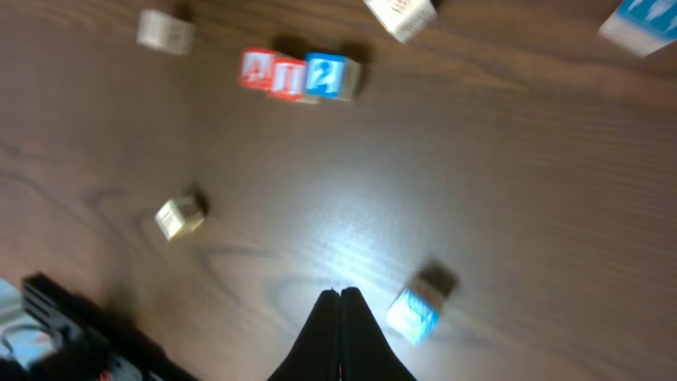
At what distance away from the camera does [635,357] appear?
0.707ft

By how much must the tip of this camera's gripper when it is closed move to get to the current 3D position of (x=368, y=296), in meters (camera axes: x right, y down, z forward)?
(0.028, 0.057, 0.198)

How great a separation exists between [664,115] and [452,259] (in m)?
0.151

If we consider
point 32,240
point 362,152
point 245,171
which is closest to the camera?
point 362,152

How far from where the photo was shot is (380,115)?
0.870 ft

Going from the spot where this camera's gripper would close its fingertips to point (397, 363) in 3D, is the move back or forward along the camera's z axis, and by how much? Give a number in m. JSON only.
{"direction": "back", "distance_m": 0.033}

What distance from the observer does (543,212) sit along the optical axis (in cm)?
22.6

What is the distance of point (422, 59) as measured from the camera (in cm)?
24.5

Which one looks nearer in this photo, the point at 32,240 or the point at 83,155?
the point at 83,155

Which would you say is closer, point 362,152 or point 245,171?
point 362,152

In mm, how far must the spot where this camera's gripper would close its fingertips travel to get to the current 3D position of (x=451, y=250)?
183

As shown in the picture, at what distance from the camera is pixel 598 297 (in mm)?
219

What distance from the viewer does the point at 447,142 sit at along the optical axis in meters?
0.246

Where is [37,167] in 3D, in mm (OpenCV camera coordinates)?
(-442, -32, 503)

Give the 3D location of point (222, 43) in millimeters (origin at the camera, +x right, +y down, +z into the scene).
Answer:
(-106, -136, 321)

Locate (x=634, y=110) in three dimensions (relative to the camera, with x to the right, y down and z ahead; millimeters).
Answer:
(174, -46, 198)

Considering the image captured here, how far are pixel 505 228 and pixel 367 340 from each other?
20.4 cm

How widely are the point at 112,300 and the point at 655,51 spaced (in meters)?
0.605

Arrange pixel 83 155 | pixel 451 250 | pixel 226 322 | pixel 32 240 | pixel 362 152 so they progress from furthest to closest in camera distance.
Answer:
pixel 32 240 > pixel 83 155 > pixel 226 322 > pixel 362 152 > pixel 451 250

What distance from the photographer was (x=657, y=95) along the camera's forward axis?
0.193 meters

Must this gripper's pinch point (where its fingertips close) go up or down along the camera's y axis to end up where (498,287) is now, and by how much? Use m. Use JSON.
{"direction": "down", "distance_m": 0.036}

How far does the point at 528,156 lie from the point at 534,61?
60 millimetres

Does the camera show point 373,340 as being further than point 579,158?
No

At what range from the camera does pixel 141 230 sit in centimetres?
41.8

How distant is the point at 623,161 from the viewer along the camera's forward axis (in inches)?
8.02

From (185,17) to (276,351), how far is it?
1.140 feet

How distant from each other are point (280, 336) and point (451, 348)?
166 millimetres
